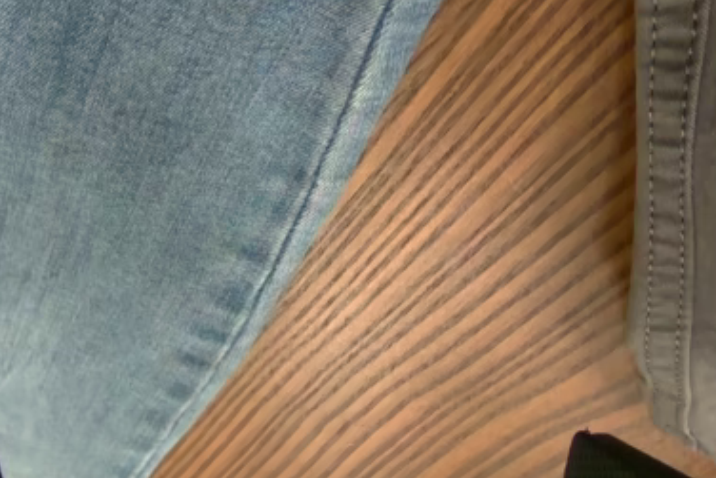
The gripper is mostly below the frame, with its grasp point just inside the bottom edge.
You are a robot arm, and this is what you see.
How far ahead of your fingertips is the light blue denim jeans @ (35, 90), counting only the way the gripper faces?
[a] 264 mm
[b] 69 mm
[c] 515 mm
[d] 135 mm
b
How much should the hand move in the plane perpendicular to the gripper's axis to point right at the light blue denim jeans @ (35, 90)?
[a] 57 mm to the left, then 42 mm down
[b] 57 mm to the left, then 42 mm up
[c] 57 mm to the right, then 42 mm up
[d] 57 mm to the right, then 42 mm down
b
